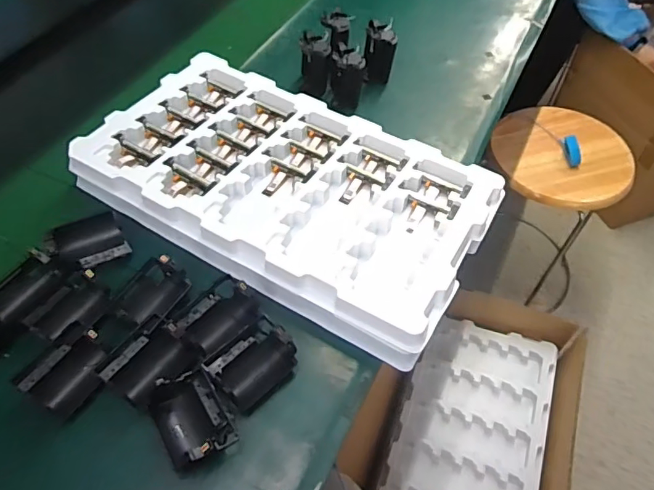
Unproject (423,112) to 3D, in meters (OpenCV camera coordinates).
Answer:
(0.136, -0.186, 0.689)

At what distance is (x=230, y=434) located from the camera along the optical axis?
0.409 m

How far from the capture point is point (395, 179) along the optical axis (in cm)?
53.6

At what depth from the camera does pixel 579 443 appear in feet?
3.634

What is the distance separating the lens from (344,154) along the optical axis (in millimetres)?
565

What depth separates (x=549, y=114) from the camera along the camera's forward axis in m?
1.120

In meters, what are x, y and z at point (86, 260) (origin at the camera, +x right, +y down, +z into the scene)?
(-0.243, 0.016, 0.497)

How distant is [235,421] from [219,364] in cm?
5.0

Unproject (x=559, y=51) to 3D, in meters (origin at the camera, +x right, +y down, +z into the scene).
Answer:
(0.679, -0.565, 1.432)

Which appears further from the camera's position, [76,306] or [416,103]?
[416,103]

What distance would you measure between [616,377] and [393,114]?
0.941 m

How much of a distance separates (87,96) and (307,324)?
2.566 ft

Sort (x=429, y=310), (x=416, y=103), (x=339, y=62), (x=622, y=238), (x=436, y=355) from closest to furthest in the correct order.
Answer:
(x=429, y=310) < (x=339, y=62) < (x=416, y=103) < (x=436, y=355) < (x=622, y=238)

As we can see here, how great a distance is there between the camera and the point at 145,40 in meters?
1.237

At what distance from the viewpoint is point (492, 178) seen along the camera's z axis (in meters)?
0.547

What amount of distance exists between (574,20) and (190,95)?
1.220 metres

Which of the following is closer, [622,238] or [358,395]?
[358,395]

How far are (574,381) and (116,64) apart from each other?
115.9 centimetres

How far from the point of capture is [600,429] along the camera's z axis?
110.5 cm

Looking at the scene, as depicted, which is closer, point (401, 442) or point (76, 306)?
point (76, 306)

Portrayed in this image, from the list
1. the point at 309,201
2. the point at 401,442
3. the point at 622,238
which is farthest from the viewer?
the point at 622,238

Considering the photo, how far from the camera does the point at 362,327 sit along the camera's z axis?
44.0cm

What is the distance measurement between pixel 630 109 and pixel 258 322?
1.258 meters
